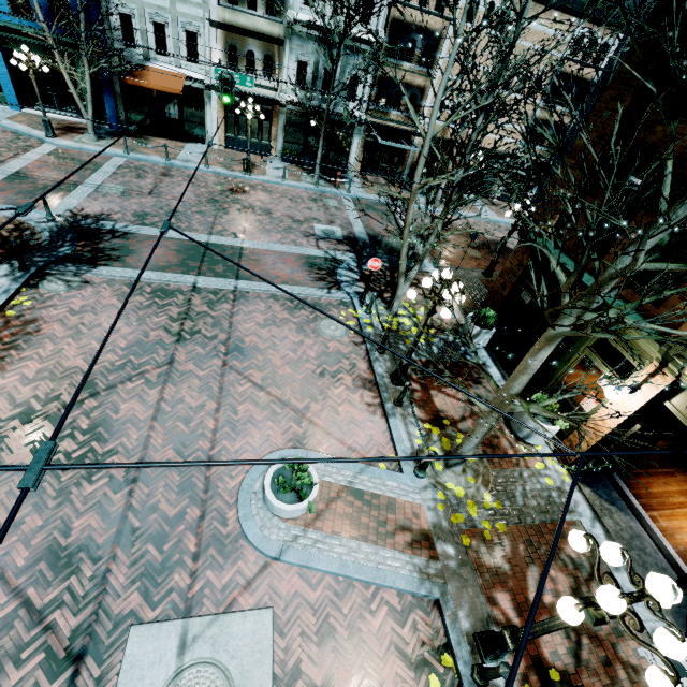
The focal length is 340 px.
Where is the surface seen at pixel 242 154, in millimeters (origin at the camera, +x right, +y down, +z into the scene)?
(-6714, -12539, 22734)

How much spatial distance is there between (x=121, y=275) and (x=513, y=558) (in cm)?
1305

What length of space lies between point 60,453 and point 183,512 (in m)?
2.72

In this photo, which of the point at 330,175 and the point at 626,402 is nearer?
the point at 626,402

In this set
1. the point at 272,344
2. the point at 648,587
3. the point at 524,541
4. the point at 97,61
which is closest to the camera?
the point at 648,587

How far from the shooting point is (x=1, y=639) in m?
4.72

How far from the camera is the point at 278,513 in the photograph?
6316 millimetres

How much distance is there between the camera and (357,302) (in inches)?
493

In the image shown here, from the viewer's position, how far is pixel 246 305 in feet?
36.9

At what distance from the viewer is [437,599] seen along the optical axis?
613cm

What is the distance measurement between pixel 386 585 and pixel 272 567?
205 centimetres

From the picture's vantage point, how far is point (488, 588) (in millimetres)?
6406

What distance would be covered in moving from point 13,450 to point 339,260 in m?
11.8

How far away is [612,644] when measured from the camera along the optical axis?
617 cm

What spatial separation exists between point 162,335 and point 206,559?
5952 millimetres

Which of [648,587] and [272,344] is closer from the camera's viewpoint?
[648,587]

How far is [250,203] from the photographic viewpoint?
17.4 metres

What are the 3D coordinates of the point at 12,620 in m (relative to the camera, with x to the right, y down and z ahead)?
(-4.70, 3.94, 4.88)

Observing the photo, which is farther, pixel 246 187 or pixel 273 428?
pixel 246 187

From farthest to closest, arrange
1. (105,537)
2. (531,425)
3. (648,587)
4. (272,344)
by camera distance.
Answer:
(272,344) > (531,425) > (105,537) > (648,587)

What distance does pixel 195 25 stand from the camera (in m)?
18.6

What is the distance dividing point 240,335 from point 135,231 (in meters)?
7.02

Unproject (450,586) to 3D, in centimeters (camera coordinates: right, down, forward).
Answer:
(195, 443, 627)
